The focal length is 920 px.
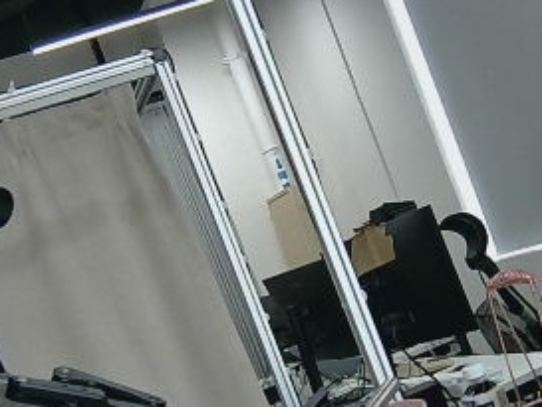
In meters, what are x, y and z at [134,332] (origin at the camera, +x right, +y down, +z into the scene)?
(-0.297, 0.280, 1.983)

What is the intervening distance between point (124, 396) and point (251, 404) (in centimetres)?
161.4

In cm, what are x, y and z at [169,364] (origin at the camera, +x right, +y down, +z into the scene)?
(-22.1, 35.1, 198.7)

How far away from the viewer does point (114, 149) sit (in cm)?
205.3

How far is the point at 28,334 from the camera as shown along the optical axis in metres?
1.936

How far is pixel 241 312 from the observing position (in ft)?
6.801

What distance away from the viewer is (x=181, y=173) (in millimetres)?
2142

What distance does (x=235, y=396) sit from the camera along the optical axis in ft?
6.567

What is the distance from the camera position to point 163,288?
2.018m

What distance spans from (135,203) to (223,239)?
20.8cm

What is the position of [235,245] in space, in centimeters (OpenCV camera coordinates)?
(-8.1, 9.5, 208.3)

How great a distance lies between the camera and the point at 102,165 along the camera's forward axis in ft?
6.694

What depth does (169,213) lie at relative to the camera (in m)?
2.056

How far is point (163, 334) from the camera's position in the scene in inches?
78.65
